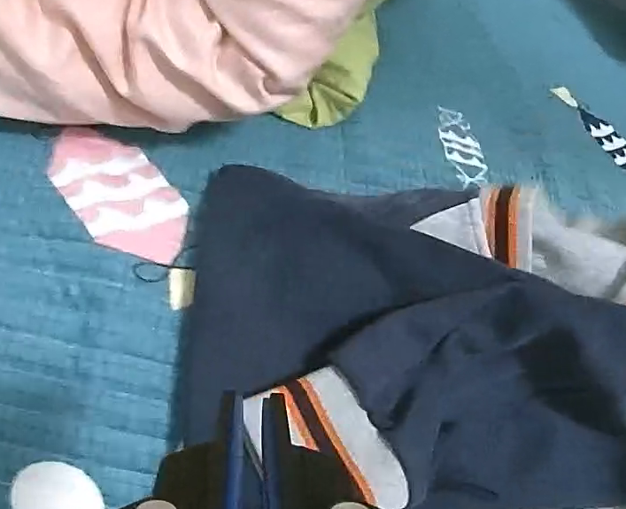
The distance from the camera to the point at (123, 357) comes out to 257 mm.
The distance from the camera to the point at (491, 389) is 299 mm.
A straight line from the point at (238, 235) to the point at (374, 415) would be 125 mm long.
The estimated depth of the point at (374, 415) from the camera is 263 mm.
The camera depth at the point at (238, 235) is 308 mm.
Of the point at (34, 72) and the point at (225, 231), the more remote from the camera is the point at (225, 231).
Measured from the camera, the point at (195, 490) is 81 mm away.
